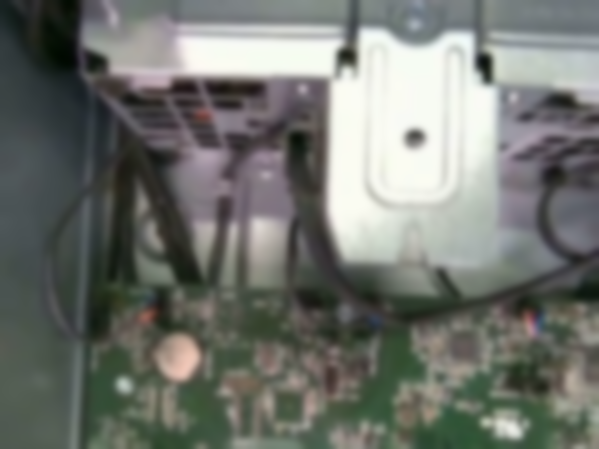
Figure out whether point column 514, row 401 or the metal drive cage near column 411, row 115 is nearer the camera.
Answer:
metal drive cage near column 411, row 115
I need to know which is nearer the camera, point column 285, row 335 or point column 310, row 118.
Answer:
point column 310, row 118
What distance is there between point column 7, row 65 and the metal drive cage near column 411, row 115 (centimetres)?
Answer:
11.9
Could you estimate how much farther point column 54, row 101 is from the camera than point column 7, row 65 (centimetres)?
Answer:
3.4
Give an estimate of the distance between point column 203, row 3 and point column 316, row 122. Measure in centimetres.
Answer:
4.8
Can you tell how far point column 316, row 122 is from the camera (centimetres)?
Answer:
16.5
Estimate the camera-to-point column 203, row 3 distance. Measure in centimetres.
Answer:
15.1
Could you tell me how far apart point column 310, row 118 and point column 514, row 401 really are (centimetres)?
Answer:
15.1
